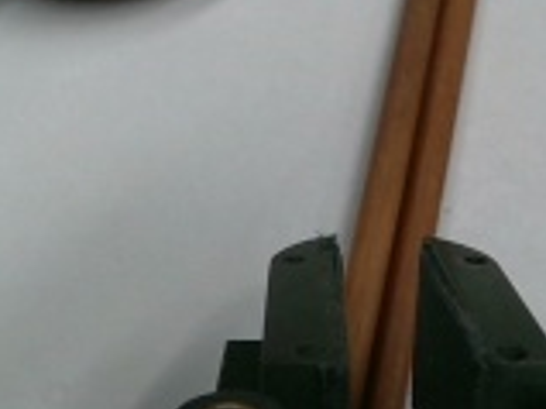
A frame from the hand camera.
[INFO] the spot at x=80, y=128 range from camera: 0.156 m
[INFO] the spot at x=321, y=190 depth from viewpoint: 0.147 m
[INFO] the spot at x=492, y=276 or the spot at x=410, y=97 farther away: the spot at x=410, y=97
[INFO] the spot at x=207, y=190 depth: 0.148 m
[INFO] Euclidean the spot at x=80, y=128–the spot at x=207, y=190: 0.031 m
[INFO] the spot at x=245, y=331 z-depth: 0.133 m
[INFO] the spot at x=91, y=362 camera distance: 0.131 m
